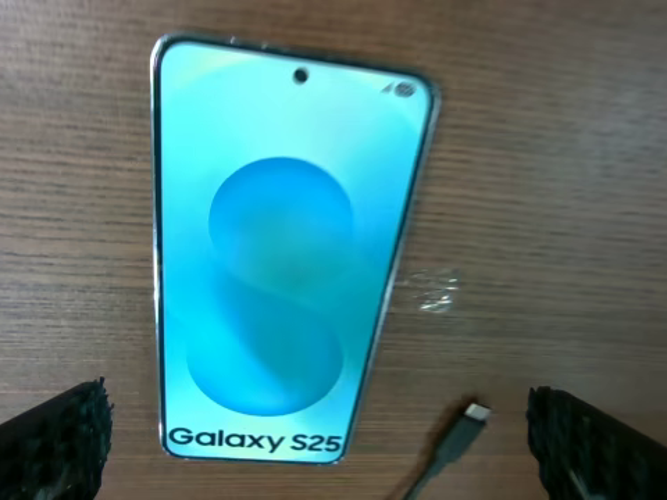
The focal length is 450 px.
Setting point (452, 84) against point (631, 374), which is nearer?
point (452, 84)

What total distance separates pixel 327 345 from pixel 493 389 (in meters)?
0.08

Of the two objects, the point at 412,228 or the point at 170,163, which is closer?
the point at 170,163

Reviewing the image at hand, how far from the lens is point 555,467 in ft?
0.30

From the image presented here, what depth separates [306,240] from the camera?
0.13m

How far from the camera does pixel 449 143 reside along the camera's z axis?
0.425 ft

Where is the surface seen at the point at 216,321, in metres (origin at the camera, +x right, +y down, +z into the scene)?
(-0.037, 0.022, 0.140)

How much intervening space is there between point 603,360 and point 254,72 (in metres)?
0.17

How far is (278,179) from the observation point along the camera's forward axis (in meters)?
0.12

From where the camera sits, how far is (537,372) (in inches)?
6.95

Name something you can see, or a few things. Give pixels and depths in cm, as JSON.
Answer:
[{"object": "phone", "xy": [316, 445], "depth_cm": 17.0}]

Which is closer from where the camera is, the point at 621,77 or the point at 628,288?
the point at 621,77

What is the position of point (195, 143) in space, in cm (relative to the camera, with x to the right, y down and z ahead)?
(-3.6, -2.7, 11.5)

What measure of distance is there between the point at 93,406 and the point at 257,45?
0.296 feet

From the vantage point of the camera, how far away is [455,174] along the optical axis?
134mm

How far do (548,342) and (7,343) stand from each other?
0.622ft

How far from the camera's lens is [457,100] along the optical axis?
0.407 feet

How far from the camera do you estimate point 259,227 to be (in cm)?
12.7
